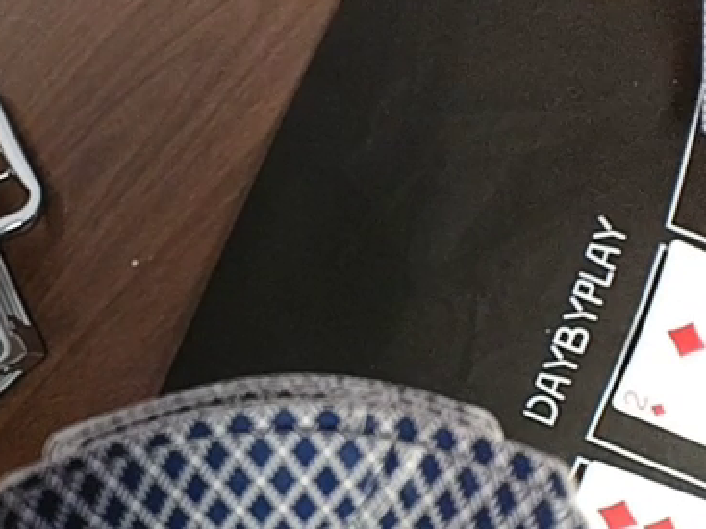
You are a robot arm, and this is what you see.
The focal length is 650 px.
The point at [585, 181] has a depth from the camera of 9 inches.
Of the point at [501, 6] and the point at [87, 158], the one with the larger depth is the point at [87, 158].
From where the picture was taken, the point at [260, 358] is about 9 inches away.
Taking depth into account, the point at [585, 181] and the point at [460, 102] are 2 inches apart.
The point at [320, 445] is at a depth of 2 inches.
Straight-line distance, the point at [260, 358] to the point at [462, 287]: 3 inches.
